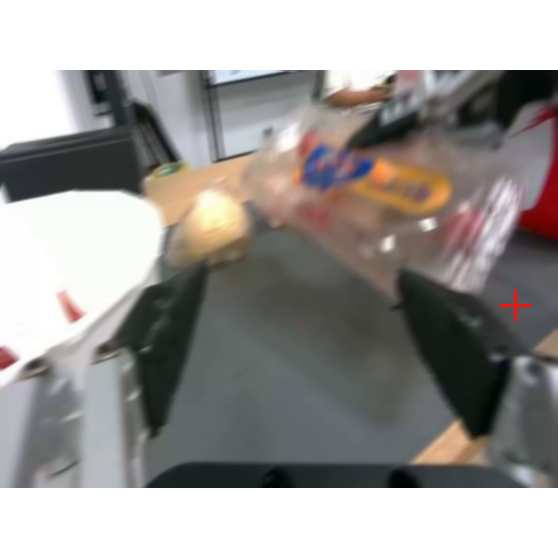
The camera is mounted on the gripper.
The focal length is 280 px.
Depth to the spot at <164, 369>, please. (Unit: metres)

~0.088 meters

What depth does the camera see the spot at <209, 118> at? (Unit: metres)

~2.521 meters

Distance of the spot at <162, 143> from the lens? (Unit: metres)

~2.163 meters

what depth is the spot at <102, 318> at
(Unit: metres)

~0.132 meters

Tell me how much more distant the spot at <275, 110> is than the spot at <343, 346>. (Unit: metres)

~2.898 meters

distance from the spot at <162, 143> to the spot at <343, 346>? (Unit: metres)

~2.305 meters

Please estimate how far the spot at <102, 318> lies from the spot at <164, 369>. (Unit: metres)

~0.066 meters

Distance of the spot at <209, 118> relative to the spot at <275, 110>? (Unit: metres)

~0.907 meters

